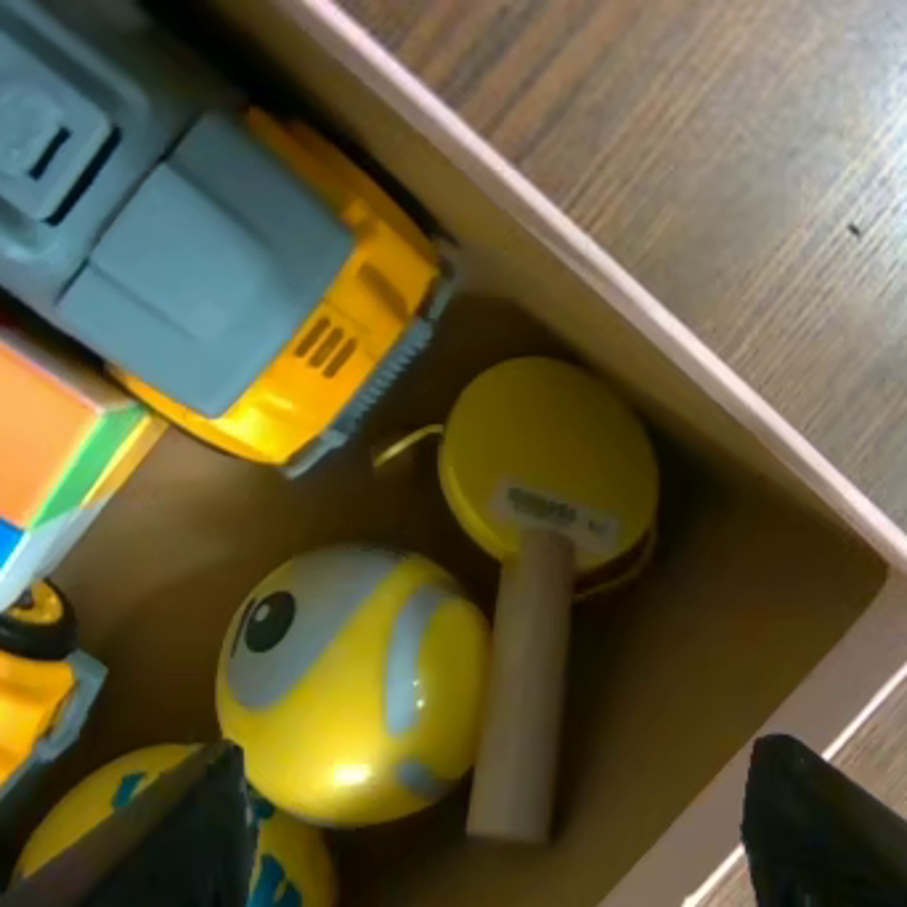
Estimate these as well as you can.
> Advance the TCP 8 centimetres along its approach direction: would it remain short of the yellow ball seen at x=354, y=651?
no
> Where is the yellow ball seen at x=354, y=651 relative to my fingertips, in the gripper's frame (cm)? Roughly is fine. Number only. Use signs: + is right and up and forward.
-3, -3, 6
